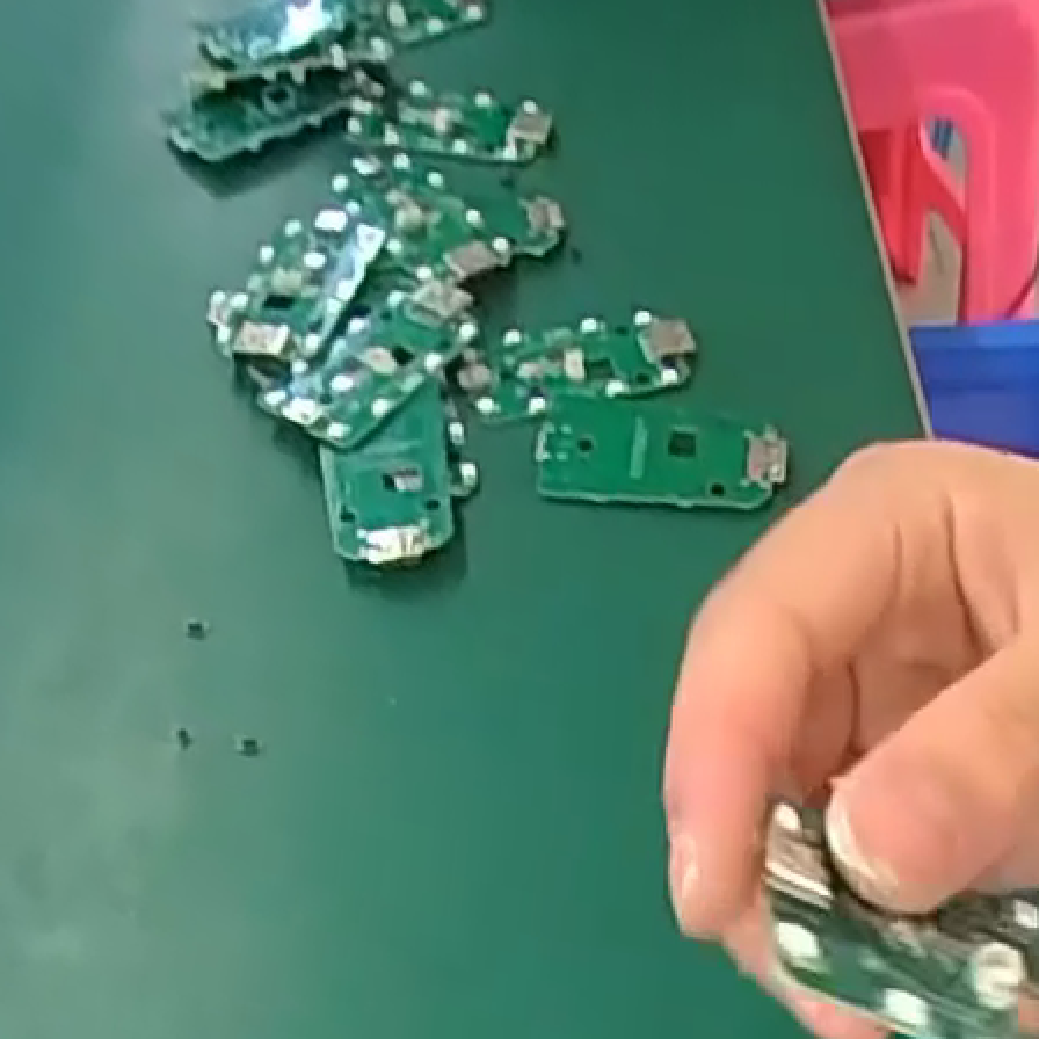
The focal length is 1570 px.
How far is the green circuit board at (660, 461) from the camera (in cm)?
41.0
